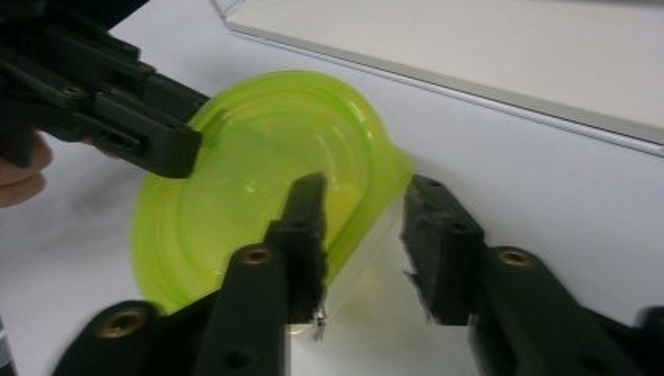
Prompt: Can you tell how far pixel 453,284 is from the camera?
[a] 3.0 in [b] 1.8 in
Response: [a] 3.0 in

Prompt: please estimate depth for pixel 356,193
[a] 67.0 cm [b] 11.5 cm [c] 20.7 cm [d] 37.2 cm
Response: [b] 11.5 cm

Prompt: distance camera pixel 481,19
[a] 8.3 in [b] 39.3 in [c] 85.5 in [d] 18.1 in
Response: [a] 8.3 in

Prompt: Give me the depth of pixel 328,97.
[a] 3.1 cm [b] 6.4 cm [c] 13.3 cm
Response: [c] 13.3 cm

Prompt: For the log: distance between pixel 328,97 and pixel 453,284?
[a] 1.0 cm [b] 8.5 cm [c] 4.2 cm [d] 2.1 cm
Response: [b] 8.5 cm

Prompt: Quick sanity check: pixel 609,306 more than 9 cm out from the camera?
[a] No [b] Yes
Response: [b] Yes

